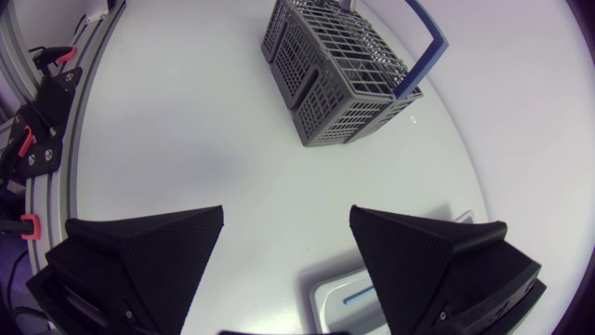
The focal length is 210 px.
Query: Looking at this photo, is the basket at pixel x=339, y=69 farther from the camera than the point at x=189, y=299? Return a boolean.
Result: true
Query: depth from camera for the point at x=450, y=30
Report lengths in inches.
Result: Approximately 17.5 inches.
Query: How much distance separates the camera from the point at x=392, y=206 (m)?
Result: The depth is 0.296 metres.
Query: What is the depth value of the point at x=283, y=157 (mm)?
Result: The camera is 267 millimetres from the point at x=283, y=157.
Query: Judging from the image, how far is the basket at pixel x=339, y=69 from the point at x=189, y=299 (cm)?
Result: Around 20.8 centimetres.
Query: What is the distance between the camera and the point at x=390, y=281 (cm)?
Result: Somewhere near 6.3 centimetres.
